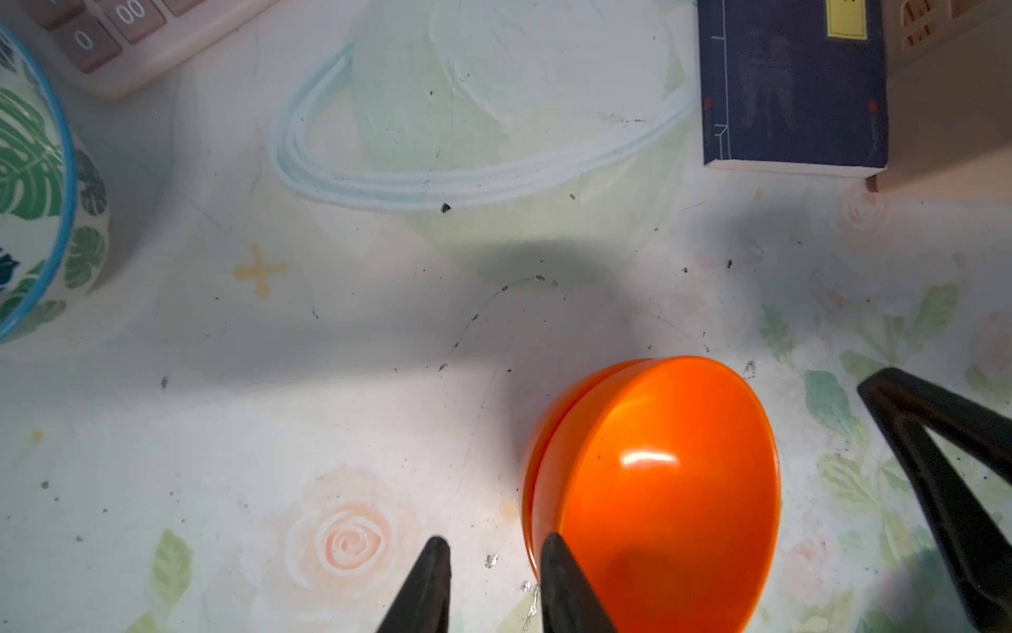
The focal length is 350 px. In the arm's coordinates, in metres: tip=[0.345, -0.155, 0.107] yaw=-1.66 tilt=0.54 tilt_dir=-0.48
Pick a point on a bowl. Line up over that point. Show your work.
Bowl: pixel (651, 476)
Spot straight below the gripper: (456, 447)
Offset right in the image ≈ 0.090 m
Offset up in the image ≈ -0.010 m
Image right, in the arm's axes = (cos(yaw), sin(yaw)) = (cos(-1.66), sin(-1.66)) = (-0.089, -0.996)
Image up, in the arm's axes = (-sin(yaw), cos(yaw)) = (0.996, -0.089)
Move = offset right * image right + offset up * image up = 0.090 * (-0.089, -0.996) + (-0.010) * (0.996, -0.089) = (-0.018, -0.089) m
New position = tip + move = (0.345, -0.155) + (-0.018, -0.089) = (0.327, -0.244) m
Distance to move = sqrt((-0.018)^2 + (-0.089)^2) = 0.091 m
Lined up before the move (within 0.02 m)? 0.091 >= 0.02, so no
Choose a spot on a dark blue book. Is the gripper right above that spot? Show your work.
Dark blue book: pixel (792, 58)
Spot straight below the gripper: (456, 447)
Offset right in the image ≈ 0.209 m
Offset up in the image ≈ 0.218 m
Image right, in the arm's axes = (cos(yaw), sin(yaw)) = (cos(-1.66), sin(-1.66)) = (-0.089, -0.996)
Image up, in the arm's axes = (-sin(yaw), cos(yaw)) = (0.996, -0.089)
Move = offset right * image right + offset up * image up = 0.209 * (-0.089, -0.996) + 0.218 * (0.996, -0.089) = (0.199, -0.228) m
New position = tip + move = (0.345, -0.155) + (0.199, -0.228) = (0.544, -0.383) m
Distance to move = sqrt(0.199^2 + (-0.228)^2) = 0.303 m
Lined up (within 0.02 m)? 0.303 >= 0.02, so no
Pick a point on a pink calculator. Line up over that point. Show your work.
Pink calculator: pixel (110, 45)
Spot straight below the gripper: (456, 447)
Offset right in the image ≈ -0.139 m
Offset up in the image ≈ 0.163 m
Image right, in the arm's axes = (cos(yaw), sin(yaw)) = (cos(-1.66), sin(-1.66)) = (-0.089, -0.996)
Image up, in the arm's axes = (-sin(yaw), cos(yaw)) = (0.996, -0.089)
Move = offset right * image right + offset up * image up = -0.139 * (-0.089, -0.996) + 0.163 * (0.996, -0.089) = (0.175, 0.124) m
New position = tip + move = (0.345, -0.155) + (0.175, 0.124) = (0.520, -0.031) m
Distance to move = sqrt(0.175^2 + 0.124^2) = 0.214 m
Lined up before the move (within 0.02 m)? 0.214 >= 0.02, so no
